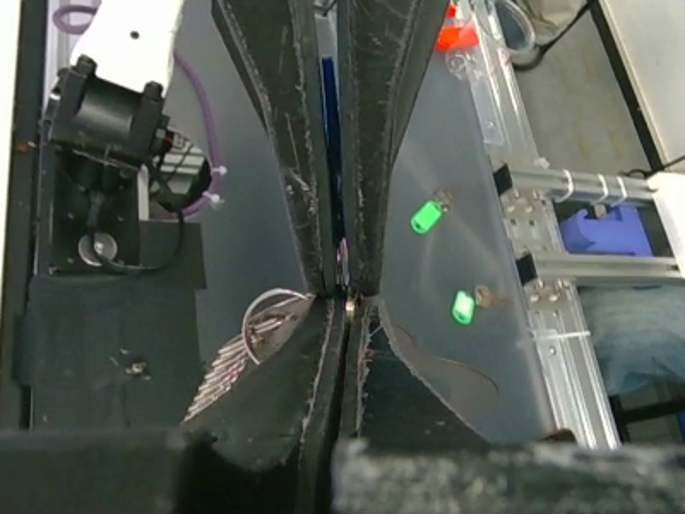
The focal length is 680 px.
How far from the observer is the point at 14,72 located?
23.87 inches

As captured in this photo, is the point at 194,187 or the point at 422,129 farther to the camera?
the point at 422,129

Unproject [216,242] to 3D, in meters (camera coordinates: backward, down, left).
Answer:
(-0.623, -0.014, 0.114)

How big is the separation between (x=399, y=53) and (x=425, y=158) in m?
0.689

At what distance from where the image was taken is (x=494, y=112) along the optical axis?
0.870 metres

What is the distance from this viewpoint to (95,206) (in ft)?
1.878

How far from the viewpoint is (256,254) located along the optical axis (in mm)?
636

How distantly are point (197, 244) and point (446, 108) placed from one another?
1.261 feet

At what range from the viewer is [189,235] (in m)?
0.611

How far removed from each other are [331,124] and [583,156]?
2261 mm

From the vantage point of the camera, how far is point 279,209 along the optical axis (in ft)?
2.190

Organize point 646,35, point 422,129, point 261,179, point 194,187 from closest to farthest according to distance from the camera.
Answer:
point 194,187
point 261,179
point 422,129
point 646,35

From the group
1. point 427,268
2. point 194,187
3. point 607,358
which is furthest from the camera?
point 607,358

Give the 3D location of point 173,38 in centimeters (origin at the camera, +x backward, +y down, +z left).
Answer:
(-46.6, -15.2, 11.7)

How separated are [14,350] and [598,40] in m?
2.552

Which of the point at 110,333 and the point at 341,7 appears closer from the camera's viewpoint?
the point at 341,7

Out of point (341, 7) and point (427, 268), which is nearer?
point (341, 7)

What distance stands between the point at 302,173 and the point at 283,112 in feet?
0.036

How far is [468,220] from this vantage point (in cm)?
77.7

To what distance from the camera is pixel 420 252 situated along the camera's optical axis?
726 millimetres

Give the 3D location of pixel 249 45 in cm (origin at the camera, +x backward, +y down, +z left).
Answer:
(-10.6, -3.4, 1.5)

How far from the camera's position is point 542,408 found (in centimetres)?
71.5

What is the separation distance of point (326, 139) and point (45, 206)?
1.663 feet
